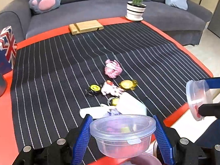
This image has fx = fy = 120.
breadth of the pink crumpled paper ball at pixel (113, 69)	0.04 m
